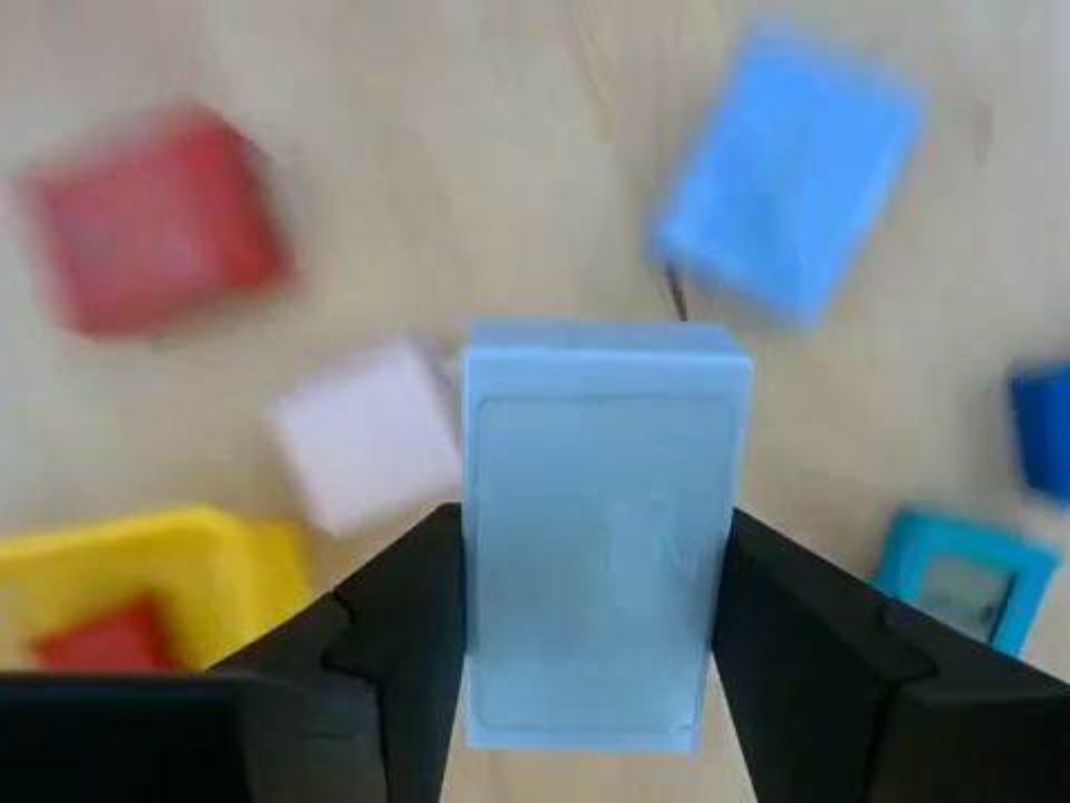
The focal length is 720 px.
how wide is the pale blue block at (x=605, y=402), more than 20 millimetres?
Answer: yes
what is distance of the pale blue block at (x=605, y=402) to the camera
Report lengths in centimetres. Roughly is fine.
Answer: About 8 centimetres.
